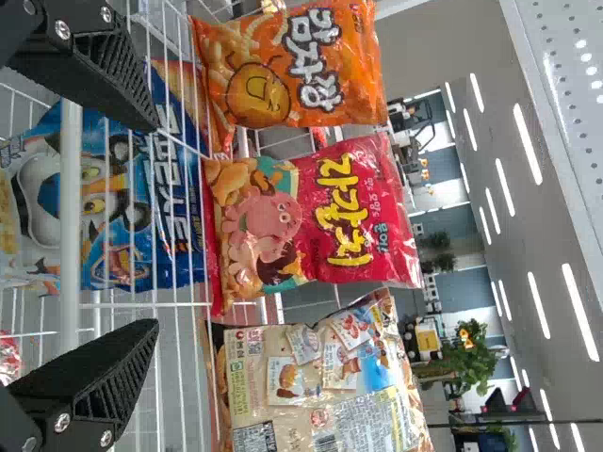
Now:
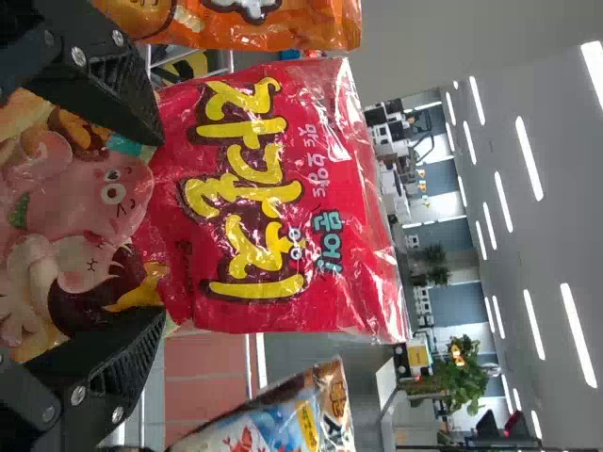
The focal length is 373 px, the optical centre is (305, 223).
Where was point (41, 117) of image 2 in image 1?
[246, 179]
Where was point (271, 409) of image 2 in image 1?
[358, 308]
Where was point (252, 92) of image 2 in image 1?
[341, 162]
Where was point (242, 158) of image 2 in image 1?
[339, 196]
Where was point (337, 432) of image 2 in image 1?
[388, 319]
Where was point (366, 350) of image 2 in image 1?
hidden
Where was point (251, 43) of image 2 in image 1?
[325, 122]
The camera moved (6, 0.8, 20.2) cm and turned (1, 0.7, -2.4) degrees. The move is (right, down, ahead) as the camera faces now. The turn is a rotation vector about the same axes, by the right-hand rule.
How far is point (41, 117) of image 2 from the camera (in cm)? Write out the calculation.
In image 1: (246, 179)
Lens distortion: small
Without the rotation = (246, 179) rotated by (-1, -0.7, 2.4) degrees = (243, 183)
Shift in x = 243 - 41 = 202 px
Pixels from centre = 243 - 305 = -62 px
Depth = (focal length * move right - pixels from centre * move ahead) / shift = (373 * 6 - (-62) * 20.2) / 202 = (2238 - (-1252.4)) / 202 = 3490.4 / 202 = 17.3 cm
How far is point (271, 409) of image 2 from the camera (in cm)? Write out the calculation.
In image 1: (358, 308)
Lens distortion: small
Without the rotation = (358, 308) rotated by (-1, -0.7, 2.4) degrees = (350, 317)
Shift in y = 317 - 409 = -92 px
Pixels from centre = 317 - 223 = 94 px
Depth = (focal length * move down - pixels from centre * move ahead) / shift = (373 * 0.8 - 94 * 20.2) / (-92) = (298.4 - 1898.8) / (-92) = -1600.4 / (-92) = 17.4 cm
